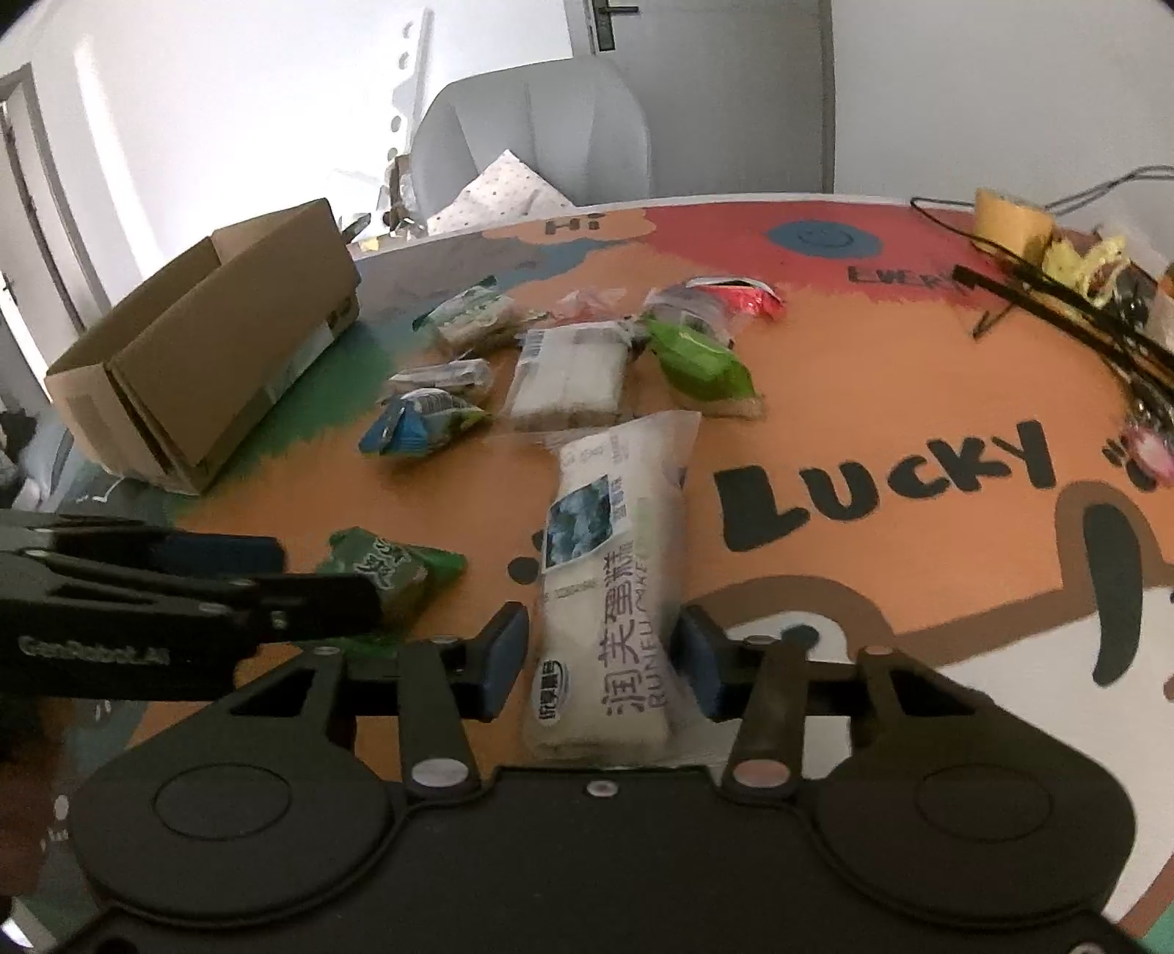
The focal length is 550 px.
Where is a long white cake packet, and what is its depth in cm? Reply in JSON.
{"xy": [610, 580], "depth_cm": 13.4}
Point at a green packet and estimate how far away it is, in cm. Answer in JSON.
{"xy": [386, 569], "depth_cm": 16.9}
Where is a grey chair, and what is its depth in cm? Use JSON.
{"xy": [529, 133], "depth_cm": 91.3}
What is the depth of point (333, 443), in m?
0.268
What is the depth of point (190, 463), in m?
0.233
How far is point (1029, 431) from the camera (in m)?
0.208
